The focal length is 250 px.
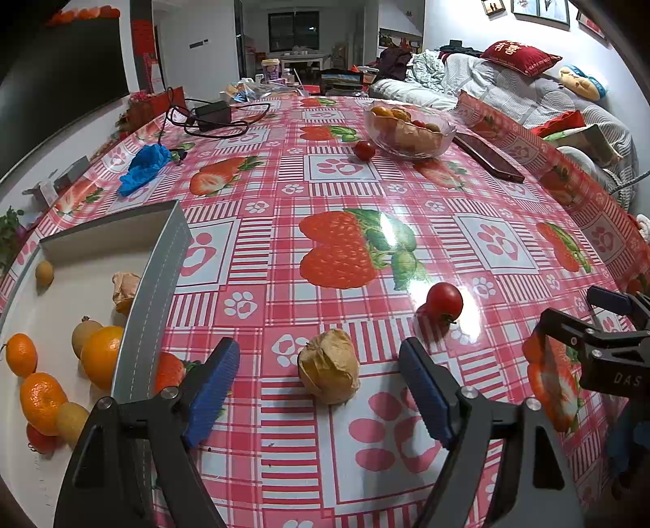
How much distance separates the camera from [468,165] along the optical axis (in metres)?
0.274

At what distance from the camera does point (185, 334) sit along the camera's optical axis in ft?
0.401

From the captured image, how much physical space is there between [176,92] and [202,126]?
97.78 inches

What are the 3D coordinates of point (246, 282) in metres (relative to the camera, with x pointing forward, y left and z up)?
(0.146, 0.043, -0.003)

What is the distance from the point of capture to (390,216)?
18.8 centimetres

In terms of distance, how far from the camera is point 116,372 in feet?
0.233

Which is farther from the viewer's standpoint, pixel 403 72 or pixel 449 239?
pixel 403 72

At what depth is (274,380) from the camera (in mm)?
109

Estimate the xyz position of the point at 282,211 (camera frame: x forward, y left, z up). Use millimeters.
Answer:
(191, 29, 52)

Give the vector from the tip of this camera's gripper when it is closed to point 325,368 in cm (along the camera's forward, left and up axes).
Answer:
(-4.0, -0.3, 0.0)

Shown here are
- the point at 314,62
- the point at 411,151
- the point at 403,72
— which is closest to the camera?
the point at 411,151

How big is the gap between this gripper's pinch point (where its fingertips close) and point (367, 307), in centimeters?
3.3

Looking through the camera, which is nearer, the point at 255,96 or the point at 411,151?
the point at 411,151

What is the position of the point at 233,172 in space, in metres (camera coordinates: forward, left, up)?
(0.241, 0.092, 0.114)

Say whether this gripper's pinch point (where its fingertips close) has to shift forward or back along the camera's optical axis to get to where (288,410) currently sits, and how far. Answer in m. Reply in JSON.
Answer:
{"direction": "back", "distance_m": 0.031}

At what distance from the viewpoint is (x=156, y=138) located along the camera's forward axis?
0.375 meters

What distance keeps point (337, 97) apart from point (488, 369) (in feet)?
2.057

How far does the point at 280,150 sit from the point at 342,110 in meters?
0.249

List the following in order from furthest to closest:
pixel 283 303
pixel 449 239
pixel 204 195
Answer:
pixel 204 195 → pixel 449 239 → pixel 283 303

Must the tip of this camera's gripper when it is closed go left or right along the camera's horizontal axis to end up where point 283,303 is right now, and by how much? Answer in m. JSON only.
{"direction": "left", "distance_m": 0.019}

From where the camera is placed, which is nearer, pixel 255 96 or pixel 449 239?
pixel 449 239

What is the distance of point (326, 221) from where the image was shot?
183 mm

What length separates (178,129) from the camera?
41.2 centimetres

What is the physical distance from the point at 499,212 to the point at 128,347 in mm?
315

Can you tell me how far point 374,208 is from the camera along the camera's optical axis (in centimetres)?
19.4

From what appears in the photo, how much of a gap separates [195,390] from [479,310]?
0.156 meters

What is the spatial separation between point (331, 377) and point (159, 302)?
102 mm
